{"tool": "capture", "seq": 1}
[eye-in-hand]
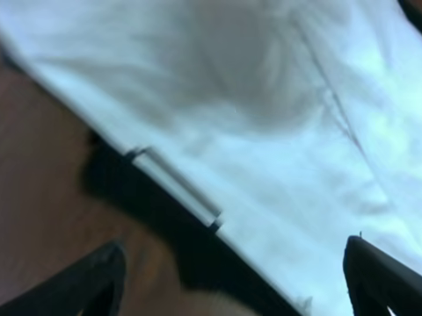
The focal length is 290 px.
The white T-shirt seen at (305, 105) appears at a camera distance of 203 mm.
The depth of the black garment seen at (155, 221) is 247 mm.
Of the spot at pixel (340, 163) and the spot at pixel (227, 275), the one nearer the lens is the spot at pixel (340, 163).
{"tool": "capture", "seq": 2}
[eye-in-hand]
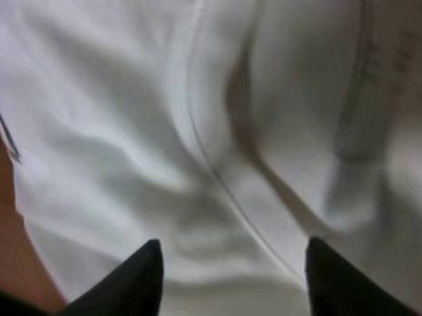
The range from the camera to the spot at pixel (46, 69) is 161 mm.
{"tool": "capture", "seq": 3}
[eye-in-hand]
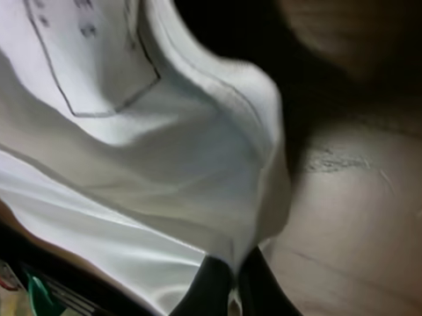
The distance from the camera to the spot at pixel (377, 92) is 85 mm.
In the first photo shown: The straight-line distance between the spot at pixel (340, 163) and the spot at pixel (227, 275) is 126 mm.
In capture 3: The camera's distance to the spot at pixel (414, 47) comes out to 75 mm.
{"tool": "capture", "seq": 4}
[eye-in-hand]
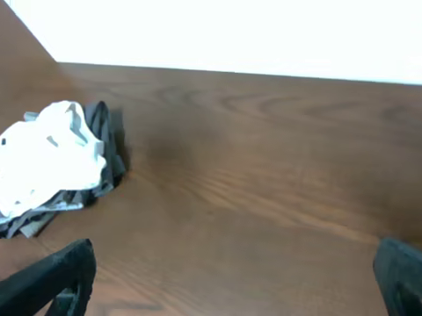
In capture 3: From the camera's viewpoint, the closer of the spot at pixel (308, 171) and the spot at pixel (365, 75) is the spot at pixel (365, 75).
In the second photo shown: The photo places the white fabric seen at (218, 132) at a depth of 150 mm.
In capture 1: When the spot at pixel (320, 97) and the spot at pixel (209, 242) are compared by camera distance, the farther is the spot at pixel (209, 242).
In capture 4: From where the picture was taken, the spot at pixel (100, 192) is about 588 mm away.
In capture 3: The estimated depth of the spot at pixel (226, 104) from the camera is 104 mm.
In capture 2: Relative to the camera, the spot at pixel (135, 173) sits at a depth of 178 mm.
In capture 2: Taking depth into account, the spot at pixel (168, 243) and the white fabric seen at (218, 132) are 92 mm apart.
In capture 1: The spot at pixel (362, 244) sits 83 mm from the camera.
